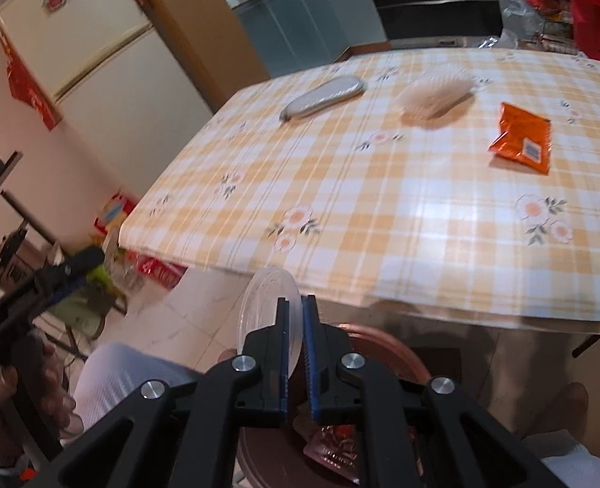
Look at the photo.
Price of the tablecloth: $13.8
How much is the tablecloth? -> The tablecloth costs $13.8.
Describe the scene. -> A table with a checked, floral cloth stands in a tiled room, with a few small items spread on top. In front of it, a dark gripper points down over a round bin with some wrappers inside. Part of a person's hand and leg shows at the left.
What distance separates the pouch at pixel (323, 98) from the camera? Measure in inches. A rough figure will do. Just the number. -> 19
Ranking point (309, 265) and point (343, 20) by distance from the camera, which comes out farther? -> point (343, 20)
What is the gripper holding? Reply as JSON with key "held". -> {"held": "a clear, rounded plastic item"}
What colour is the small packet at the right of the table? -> Orange with a white label
